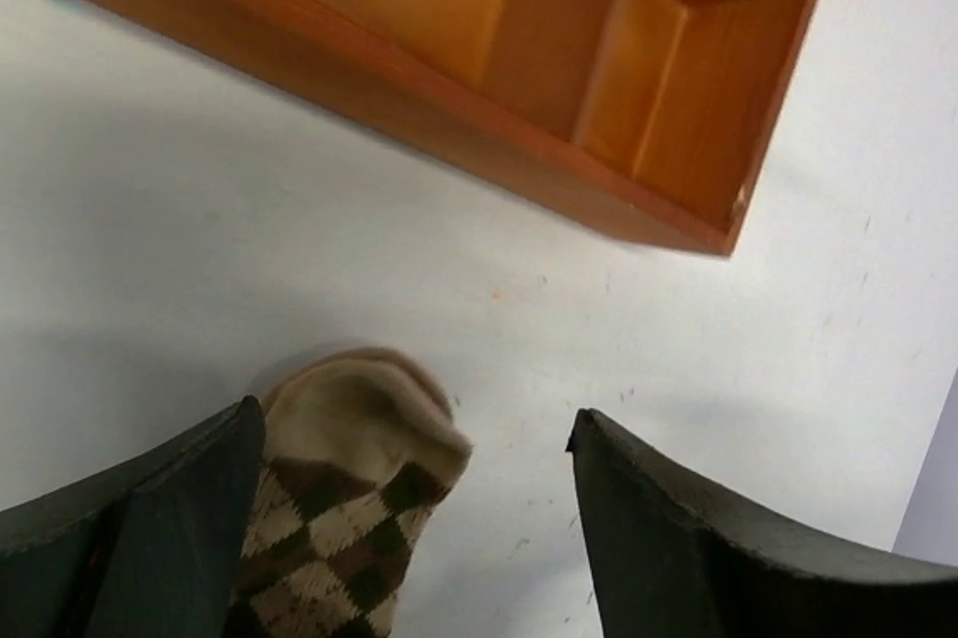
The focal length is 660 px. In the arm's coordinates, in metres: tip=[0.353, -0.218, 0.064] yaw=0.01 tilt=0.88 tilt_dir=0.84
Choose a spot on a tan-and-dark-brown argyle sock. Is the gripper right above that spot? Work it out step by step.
Tan-and-dark-brown argyle sock: at (365, 454)
Going straight down, the gripper lands at: (325, 373)
Error right in the picture ≈ 0.011 m
Error up in the picture ≈ -0.027 m
Picture right, in the arm's axes = (cos(yaw), sin(yaw)) = (cos(0.01), sin(0.01)) = (1.000, 0.010)
Picture up, in the arm's axes = (-sin(yaw), cos(yaw)) = (-0.010, 1.000)
Move = error right × picture right + error up × picture up = 0.011 × (1.000, 0.010) + (-0.027) × (-0.010, 1.000) = (0.011, -0.027) m
Goal = tip + move = (0.353, -0.218) + (0.011, -0.027) = (0.364, -0.245) m
Length of the move = √(0.011² + (-0.027)²) = 0.029 m
Lined up (within 0.02 m)? 0.029 ≥ 0.02, so no
